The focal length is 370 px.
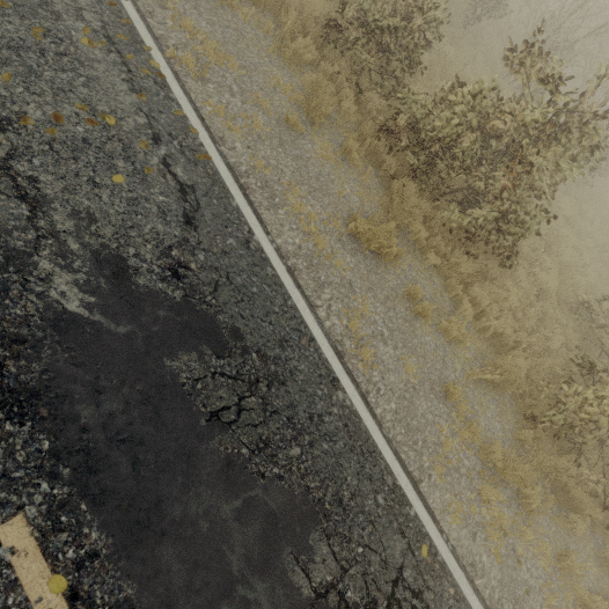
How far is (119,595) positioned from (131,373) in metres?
1.90

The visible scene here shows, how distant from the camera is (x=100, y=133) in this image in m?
4.82

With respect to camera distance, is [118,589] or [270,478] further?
[270,478]

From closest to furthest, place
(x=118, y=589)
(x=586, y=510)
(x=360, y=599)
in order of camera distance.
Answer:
(x=118, y=589), (x=360, y=599), (x=586, y=510)

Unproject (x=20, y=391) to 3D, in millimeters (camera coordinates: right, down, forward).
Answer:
(-2499, 777, 3410)

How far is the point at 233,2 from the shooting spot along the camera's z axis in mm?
7375

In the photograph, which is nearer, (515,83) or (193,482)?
(193,482)

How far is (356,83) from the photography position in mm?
8349

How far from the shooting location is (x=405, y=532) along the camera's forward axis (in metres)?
4.70

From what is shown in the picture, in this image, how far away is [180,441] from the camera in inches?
151

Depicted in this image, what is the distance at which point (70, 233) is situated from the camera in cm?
415

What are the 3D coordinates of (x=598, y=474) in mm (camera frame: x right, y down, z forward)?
(5596, 3232, 6665)

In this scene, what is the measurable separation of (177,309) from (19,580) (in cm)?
263

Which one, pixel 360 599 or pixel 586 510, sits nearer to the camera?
pixel 360 599

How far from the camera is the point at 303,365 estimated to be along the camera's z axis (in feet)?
16.2

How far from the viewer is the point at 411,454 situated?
5.40 meters

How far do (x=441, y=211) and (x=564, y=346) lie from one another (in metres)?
4.65

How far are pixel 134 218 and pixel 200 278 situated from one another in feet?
3.39

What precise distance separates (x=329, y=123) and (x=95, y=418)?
6732mm

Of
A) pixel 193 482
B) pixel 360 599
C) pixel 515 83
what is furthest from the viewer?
pixel 515 83

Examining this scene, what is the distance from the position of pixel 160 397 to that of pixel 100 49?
488 cm

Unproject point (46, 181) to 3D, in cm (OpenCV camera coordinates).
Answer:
(-280, -134, 425)

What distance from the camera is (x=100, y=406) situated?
3642 mm
